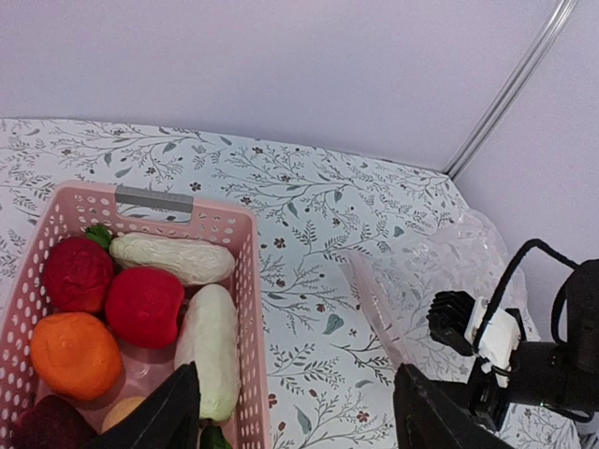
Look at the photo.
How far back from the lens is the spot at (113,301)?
Its depth is about 22.5 cm.
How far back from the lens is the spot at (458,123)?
Its depth is about 65.6 cm.
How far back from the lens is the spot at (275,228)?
Its depth is about 42.8 cm.
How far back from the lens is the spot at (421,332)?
Its depth is about 39.1 cm.
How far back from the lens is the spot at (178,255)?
Its depth is about 29.2 cm.
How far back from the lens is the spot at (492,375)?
Its depth is about 20.3 cm.
